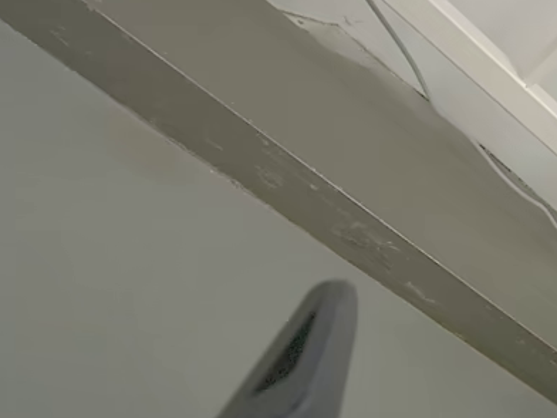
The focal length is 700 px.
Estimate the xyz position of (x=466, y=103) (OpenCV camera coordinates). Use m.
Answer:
(0.279, -0.162, 1.037)

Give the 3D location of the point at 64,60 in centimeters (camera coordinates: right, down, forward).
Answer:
(-20.6, -14.7, 78.9)

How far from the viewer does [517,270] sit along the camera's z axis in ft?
2.914

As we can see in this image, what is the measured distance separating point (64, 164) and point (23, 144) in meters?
0.036

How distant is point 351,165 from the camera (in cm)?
82.8

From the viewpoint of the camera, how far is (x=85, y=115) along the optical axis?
76.4 centimetres

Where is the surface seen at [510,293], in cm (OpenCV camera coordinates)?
(28.8, 10.6, 84.4)

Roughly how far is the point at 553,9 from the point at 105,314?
0.734m

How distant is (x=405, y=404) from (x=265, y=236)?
0.238 meters

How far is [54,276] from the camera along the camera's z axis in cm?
63.5

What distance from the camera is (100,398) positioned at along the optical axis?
1.916 feet

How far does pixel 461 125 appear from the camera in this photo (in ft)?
3.480

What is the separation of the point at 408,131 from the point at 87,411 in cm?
56.1

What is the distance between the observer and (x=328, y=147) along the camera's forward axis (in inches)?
32.43

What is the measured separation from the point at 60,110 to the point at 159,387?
0.297m

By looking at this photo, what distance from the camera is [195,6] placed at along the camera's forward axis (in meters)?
0.856

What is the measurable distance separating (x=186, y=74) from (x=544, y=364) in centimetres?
54.2

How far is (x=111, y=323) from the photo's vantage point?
0.630m
